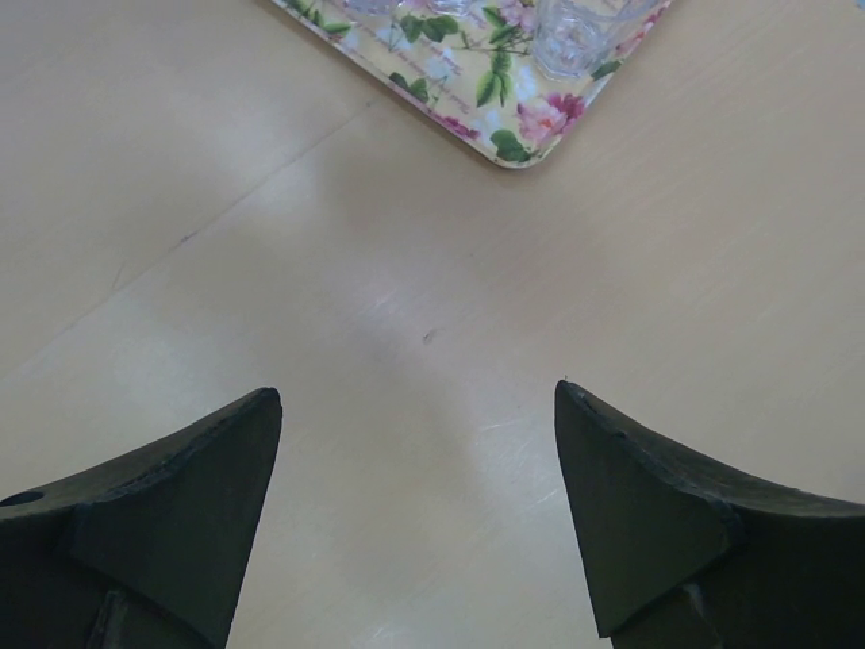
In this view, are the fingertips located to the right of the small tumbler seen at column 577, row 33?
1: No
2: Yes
1
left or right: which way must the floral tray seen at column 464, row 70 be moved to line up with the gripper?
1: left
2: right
1
